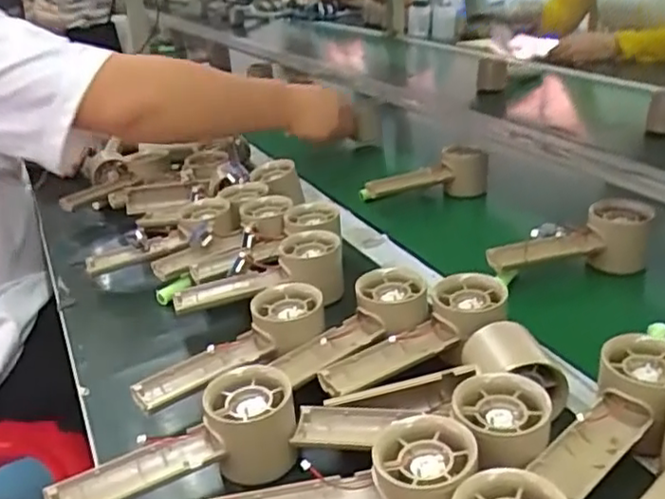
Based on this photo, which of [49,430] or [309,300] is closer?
[309,300]

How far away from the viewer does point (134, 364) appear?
57.1cm

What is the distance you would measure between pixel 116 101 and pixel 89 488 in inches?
19.23

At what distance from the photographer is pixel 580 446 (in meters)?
0.401

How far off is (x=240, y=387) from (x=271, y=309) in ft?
0.331

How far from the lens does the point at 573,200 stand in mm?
901

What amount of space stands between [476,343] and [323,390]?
115 mm

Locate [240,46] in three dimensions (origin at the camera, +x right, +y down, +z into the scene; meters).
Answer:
(-0.296, -0.654, 2.150)

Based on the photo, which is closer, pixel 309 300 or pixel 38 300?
pixel 309 300

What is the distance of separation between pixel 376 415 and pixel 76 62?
0.522 metres

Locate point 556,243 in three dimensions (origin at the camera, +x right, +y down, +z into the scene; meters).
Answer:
(0.216, -0.006, 0.646)

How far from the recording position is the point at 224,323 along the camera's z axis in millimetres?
603

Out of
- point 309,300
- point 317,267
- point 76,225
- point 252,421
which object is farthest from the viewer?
point 76,225

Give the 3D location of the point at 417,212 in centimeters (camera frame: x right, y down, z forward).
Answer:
(11.1, -4.9, 87.1)

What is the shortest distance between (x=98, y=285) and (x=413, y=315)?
36.6cm

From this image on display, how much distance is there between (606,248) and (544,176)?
0.267m

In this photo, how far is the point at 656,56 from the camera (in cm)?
163.0

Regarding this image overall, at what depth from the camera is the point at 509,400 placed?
40.7 centimetres

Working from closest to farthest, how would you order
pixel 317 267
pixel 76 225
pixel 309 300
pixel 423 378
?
pixel 423 378, pixel 309 300, pixel 317 267, pixel 76 225

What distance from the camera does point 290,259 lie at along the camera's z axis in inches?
24.18

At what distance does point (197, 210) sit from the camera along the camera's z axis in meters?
0.730

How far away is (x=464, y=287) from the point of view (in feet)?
1.746

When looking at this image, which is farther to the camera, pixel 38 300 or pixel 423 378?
pixel 38 300
